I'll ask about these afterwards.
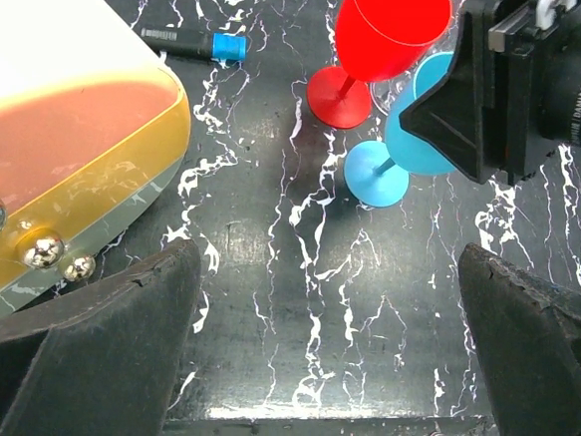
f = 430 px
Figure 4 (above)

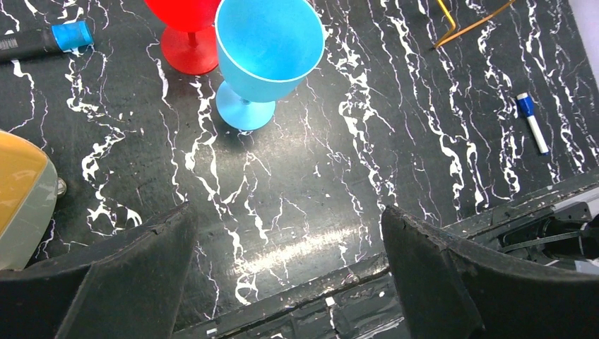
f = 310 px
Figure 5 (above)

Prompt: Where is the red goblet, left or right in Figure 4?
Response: right

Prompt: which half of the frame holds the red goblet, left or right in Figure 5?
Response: left

